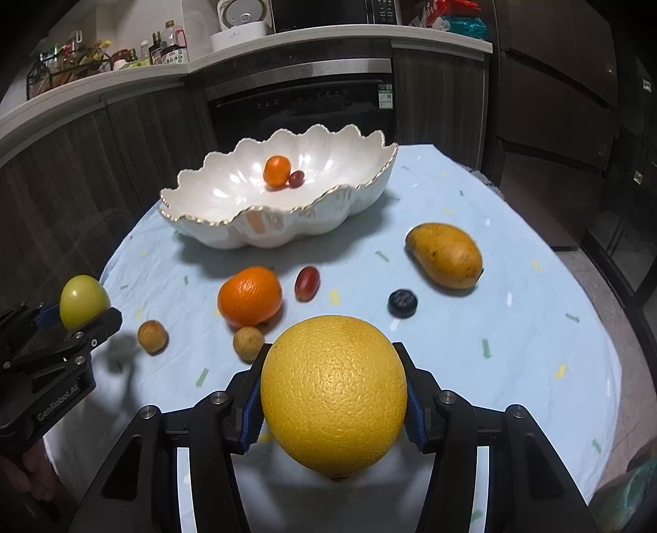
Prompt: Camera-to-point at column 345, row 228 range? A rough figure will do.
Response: Somewhere near 26 centimeters.

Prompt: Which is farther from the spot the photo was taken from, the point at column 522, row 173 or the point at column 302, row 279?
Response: My answer is the point at column 522, row 173.

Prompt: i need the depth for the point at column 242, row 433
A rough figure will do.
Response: Approximately 6 centimeters.

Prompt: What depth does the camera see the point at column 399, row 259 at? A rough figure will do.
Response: 21 centimeters or so.

